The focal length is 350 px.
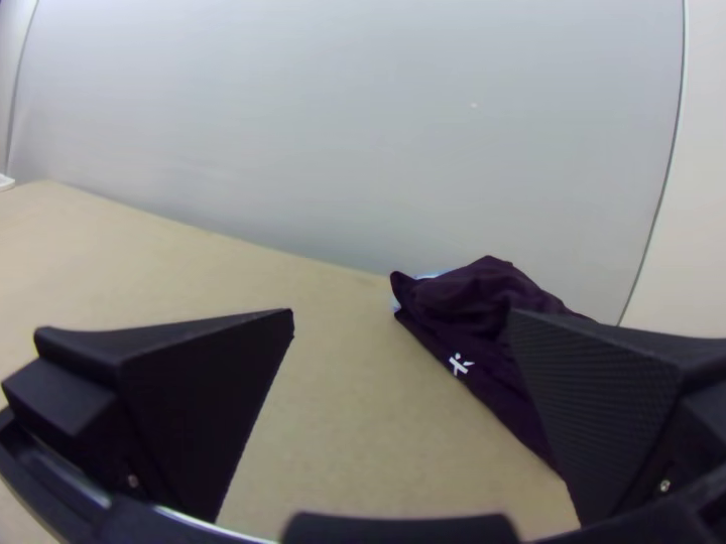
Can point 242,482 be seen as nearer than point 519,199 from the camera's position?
Yes

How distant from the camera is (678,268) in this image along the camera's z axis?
52.2 cm

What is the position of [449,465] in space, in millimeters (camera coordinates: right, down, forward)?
(61, 153, 233)

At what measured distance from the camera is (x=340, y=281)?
1.733 feet

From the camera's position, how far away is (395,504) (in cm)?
19.5

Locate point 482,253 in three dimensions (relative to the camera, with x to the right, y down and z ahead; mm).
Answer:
(222, -32, 619)

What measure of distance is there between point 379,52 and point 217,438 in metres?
0.606

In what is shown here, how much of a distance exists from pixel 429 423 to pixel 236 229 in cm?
50.9

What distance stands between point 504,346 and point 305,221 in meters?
0.425

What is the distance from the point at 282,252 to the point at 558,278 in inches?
21.10

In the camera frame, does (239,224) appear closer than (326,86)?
No

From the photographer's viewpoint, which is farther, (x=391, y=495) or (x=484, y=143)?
(x=484, y=143)

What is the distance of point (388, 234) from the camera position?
2.027 ft

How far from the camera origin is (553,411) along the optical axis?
75 millimetres

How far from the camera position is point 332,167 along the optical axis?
0.586m

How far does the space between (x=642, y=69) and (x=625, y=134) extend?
0.547 ft

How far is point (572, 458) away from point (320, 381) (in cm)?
26.4

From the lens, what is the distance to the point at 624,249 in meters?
0.595

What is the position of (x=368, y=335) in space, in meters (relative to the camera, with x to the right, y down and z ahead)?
(0.006, 0.074, 0.399)

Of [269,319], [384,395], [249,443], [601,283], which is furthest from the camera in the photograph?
[601,283]

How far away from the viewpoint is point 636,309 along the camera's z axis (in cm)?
62.4

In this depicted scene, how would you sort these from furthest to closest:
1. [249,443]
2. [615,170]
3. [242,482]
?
[615,170]
[249,443]
[242,482]

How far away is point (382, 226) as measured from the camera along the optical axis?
0.613 metres
